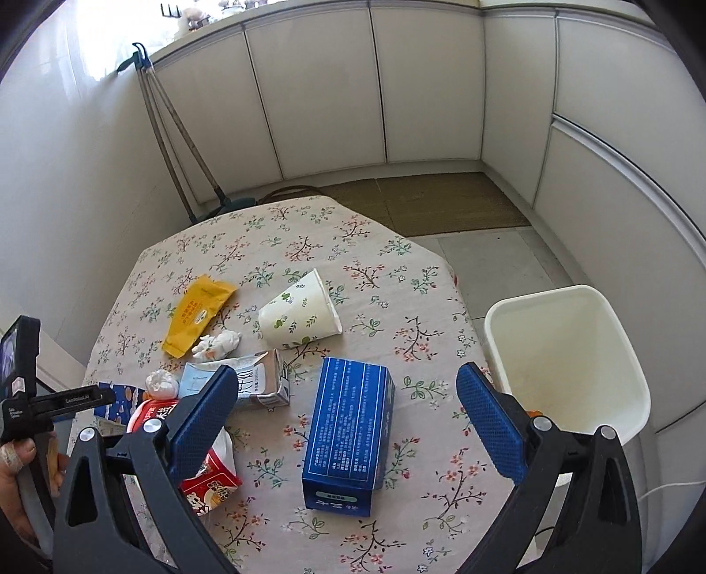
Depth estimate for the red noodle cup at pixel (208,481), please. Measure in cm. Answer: Roughly 15.6 cm from the viewpoint.
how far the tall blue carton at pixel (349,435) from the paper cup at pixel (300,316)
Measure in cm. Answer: Roughly 13.3 cm.
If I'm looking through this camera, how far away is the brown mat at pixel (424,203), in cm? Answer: Depth: 88.9 cm.
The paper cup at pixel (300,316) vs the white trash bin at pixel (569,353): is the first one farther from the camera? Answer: No
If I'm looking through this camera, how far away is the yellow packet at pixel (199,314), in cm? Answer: Around 33.4 cm.
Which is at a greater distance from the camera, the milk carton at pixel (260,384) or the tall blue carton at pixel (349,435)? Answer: The milk carton is further.
